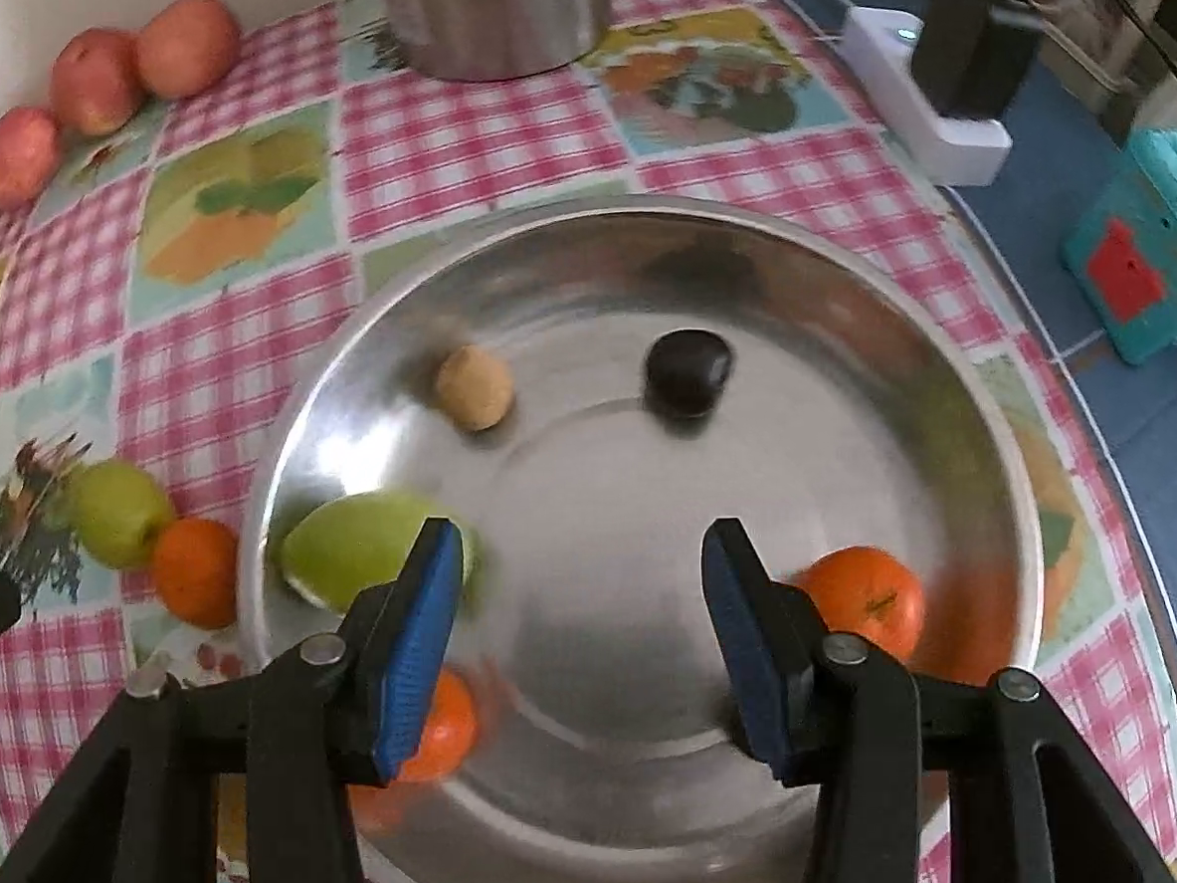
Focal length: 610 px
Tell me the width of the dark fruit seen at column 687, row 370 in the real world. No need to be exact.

3 cm

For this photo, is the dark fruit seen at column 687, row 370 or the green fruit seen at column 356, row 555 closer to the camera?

The green fruit is nearer the lens.

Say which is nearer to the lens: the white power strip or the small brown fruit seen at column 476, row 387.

Going with the small brown fruit.

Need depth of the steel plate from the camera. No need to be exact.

Maybe 20 cm.

